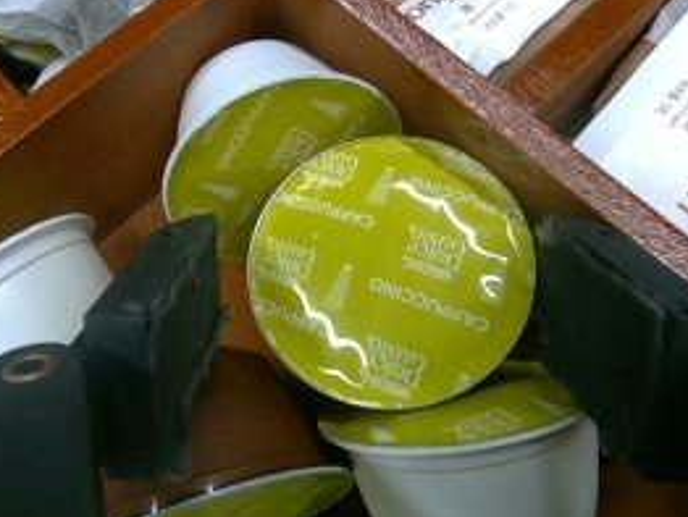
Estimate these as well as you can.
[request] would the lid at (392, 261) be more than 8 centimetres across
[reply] No
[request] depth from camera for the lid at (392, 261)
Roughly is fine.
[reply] 10 centimetres
